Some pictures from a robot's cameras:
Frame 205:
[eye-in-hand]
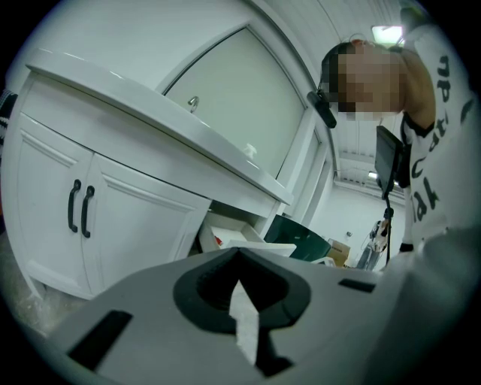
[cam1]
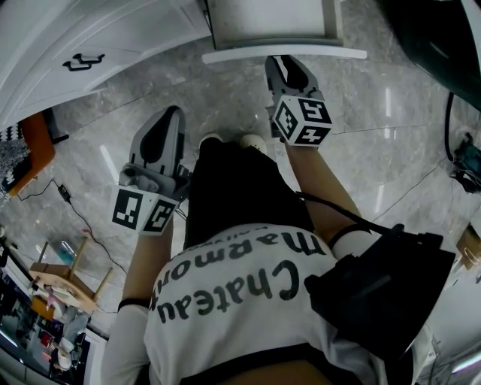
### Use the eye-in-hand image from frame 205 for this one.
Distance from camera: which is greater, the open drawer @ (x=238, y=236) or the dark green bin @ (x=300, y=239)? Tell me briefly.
The dark green bin, by depth.

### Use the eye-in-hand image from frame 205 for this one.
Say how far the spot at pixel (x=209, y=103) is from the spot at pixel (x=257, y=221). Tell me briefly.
I get 946 millimetres.

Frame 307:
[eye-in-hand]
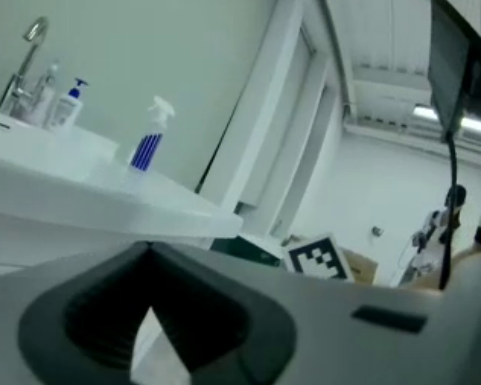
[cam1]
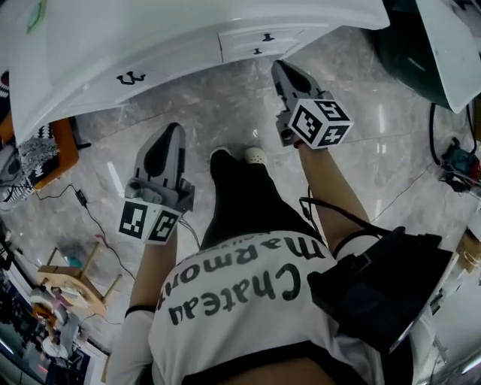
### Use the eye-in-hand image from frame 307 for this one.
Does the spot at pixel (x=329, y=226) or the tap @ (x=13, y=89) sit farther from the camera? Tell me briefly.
Probably the spot at pixel (x=329, y=226).

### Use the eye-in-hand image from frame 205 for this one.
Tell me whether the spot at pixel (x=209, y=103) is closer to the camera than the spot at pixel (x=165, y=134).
no

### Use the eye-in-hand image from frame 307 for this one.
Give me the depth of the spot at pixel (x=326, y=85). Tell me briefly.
Roughly 3144 millimetres.

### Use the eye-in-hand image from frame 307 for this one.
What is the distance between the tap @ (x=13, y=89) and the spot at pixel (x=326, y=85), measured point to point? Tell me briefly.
3559 millimetres or so.

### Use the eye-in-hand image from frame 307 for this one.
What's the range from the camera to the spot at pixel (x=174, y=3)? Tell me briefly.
I'd estimate 838 millimetres.

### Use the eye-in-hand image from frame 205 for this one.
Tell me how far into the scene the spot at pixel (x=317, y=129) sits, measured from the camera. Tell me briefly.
The depth is 1903 millimetres.

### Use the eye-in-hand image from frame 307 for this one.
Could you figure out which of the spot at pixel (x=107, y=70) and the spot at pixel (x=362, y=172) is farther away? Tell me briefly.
I think the spot at pixel (x=362, y=172).

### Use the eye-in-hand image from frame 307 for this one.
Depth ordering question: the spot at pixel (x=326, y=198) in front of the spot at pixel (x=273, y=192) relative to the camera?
no

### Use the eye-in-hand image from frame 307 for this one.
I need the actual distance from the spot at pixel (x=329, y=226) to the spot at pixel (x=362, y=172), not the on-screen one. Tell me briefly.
Somewhere around 1043 millimetres.

